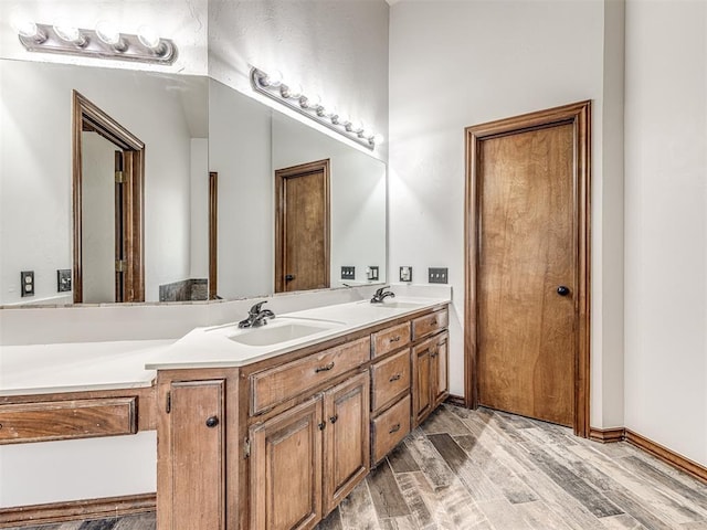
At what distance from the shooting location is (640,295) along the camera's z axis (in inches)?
85.7

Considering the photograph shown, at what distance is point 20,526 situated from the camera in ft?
5.07

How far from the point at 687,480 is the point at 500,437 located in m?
0.87

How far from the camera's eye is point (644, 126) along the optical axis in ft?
7.05

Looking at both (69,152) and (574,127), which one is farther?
(574,127)

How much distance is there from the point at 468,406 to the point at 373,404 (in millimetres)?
1188

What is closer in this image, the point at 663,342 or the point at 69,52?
the point at 69,52

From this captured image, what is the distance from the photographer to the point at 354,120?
2742 mm

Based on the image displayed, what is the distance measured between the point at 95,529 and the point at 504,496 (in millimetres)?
1777

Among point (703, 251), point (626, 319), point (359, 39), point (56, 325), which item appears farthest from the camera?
point (359, 39)

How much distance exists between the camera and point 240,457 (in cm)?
117

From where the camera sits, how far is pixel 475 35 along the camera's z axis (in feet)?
8.81

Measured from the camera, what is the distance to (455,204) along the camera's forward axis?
2760 millimetres

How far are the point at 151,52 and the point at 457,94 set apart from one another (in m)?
2.01

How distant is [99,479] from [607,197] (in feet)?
9.81

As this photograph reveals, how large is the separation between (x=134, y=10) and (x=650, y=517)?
10.3ft

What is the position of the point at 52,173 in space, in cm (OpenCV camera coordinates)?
(-128, -39, 159)

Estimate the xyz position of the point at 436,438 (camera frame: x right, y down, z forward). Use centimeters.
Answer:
(51, 107, 229)

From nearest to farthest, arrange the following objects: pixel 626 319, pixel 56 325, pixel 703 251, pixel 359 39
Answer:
1. pixel 56 325
2. pixel 703 251
3. pixel 626 319
4. pixel 359 39

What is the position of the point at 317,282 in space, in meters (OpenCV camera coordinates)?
(-0.23, 0.11, 2.41)

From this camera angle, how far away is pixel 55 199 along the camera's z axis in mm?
1588

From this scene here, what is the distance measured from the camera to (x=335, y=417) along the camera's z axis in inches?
61.7
